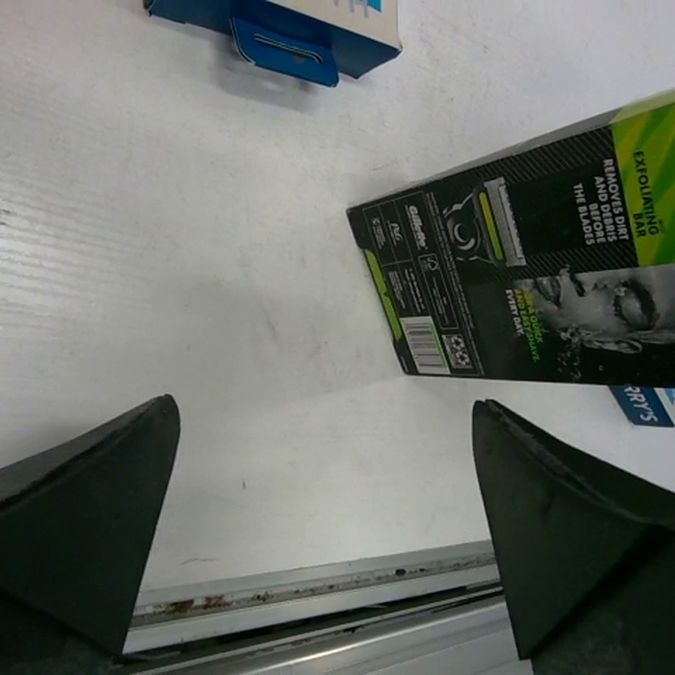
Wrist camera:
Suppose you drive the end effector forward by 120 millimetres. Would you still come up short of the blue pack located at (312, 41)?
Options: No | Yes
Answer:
Yes
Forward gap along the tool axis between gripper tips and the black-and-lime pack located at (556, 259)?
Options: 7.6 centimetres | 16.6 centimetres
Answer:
7.6 centimetres
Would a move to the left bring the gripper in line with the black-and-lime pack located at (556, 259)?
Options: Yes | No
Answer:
No
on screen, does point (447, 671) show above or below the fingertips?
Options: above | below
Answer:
below
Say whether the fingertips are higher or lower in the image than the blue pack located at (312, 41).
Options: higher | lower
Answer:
lower
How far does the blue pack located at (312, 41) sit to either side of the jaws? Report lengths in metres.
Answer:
Left by 0.013 metres
